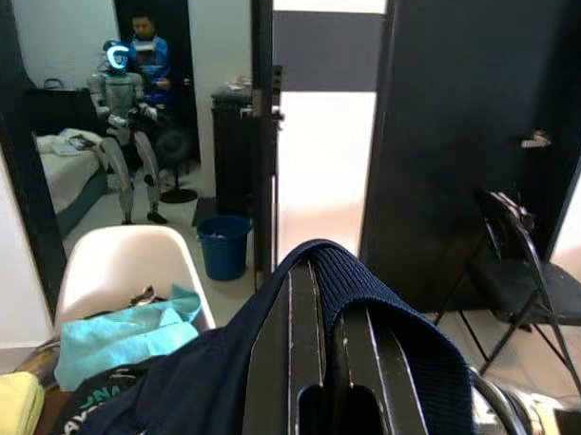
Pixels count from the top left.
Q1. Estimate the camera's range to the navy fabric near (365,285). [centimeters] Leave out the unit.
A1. 8.2

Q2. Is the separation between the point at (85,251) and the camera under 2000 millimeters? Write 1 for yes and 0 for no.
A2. 1

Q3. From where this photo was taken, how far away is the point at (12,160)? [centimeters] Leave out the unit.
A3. 111.8

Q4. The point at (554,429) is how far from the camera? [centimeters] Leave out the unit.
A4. 28.0

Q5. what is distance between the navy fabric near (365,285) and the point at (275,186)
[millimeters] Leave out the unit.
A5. 1248

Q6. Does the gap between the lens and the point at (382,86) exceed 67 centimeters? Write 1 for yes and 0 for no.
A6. 1

